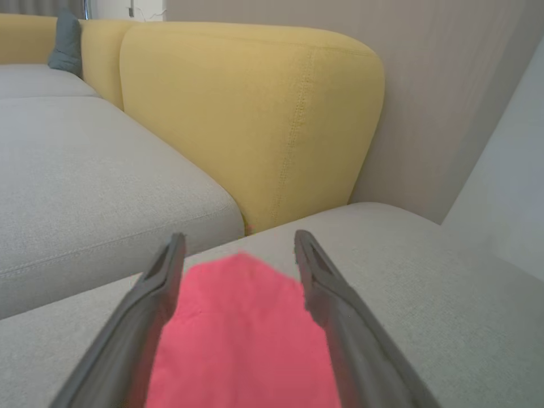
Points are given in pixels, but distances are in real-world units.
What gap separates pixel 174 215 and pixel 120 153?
28.1cm

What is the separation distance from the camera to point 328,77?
20.81 inches

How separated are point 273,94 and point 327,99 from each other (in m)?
0.101

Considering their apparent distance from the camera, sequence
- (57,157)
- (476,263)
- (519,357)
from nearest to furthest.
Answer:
(519,357), (476,263), (57,157)

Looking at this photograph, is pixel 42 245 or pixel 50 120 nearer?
pixel 42 245

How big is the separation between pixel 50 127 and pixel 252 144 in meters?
0.618

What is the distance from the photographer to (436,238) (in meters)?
0.546

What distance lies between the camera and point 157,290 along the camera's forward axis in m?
0.075

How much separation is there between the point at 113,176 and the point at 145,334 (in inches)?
22.50

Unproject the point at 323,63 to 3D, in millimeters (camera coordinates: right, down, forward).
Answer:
(92, -253, 521)

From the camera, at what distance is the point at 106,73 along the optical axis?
1330mm

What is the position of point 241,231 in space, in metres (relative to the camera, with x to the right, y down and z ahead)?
(-0.072, 0.064, 0.641)

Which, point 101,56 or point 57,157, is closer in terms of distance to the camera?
point 57,157

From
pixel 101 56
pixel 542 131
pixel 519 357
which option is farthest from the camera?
pixel 101 56

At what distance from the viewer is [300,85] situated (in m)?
0.522

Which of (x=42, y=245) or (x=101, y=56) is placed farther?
(x=101, y=56)

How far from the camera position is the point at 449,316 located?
1.177 ft

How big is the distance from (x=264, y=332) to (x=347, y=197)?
0.570 m

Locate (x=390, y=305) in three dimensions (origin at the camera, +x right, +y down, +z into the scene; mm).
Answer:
(146, 125, 354)

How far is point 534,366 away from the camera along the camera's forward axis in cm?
32.1

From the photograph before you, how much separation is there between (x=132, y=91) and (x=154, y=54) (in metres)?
0.296

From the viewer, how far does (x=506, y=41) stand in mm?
540

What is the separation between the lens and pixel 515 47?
570mm
